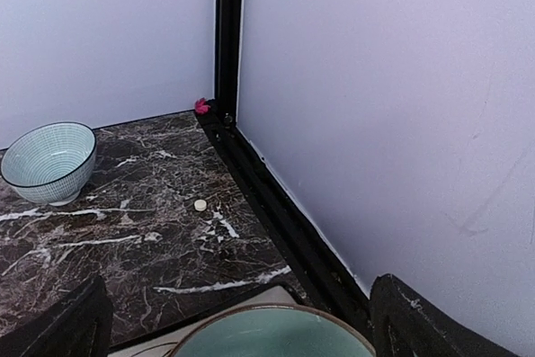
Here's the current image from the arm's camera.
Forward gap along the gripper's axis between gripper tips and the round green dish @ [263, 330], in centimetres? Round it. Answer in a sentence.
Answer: For the fingertips to be even with the round green dish @ [263, 330], the arm must advance 3 cm.
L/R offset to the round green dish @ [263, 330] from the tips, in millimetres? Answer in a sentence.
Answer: Measured left/right from the fingertips, the round green dish @ [263, 330] sits 13 mm to the right.
